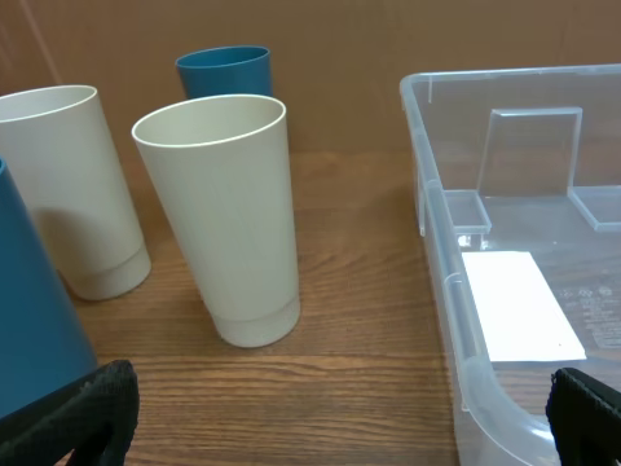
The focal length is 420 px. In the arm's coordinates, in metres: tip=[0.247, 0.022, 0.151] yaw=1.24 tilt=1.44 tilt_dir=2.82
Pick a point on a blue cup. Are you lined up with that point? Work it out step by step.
Blue cup: at (10, 343)
Spot straight below the gripper: below the picture
Error right in the picture ≈ -0.180 m
Error up in the picture ≈ 0.087 m
Picture right, in the arm's axes = (cos(yaw), sin(yaw)) = (cos(1.24), sin(1.24)) = (0.325, 0.946)
Picture up, in the arm's axes = (-sin(yaw), cos(yaw)) = (-0.946, 0.325)
Move = error right · picture right + error up · picture up = -0.180 · (0.325, 0.946) + 0.087 · (-0.946, 0.325) = (-0.141, -0.142) m
New position = tip + move = (0.247, 0.022) + (-0.141, -0.142) = (0.106, -0.120) m
Length of the move = √((-0.141)² + (-0.142)²) = 0.200 m
Lined up (within 0.02 m)? 0.200 ≥ 0.02, so no
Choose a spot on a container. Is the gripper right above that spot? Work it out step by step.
Container: at (566, 150)
Spot straight below the gripper: below the picture
Error right in the picture ≈ 0.221 m
Error up in the picture ≈ 0.345 m
Picture right, in the arm's axes = (cos(yaw), sin(yaw)) = (cos(1.24), sin(1.24)) = (0.325, 0.946)
Picture up, in the arm's axes = (-sin(yaw), cos(yaw)) = (-0.946, 0.325)
Move = error right · picture right + error up · picture up = 0.221 · (0.325, 0.946) + 0.345 · (-0.946, 0.325) = (-0.255, 0.321) m
New position = tip + move = (0.247, 0.022) + (-0.255, 0.321) = (-0.008, 0.343) m
Length of the move = √((-0.255)² + 0.321²) = 0.410 m
Lined up (within 0.02 m)? 0.410 ≥ 0.02, so no
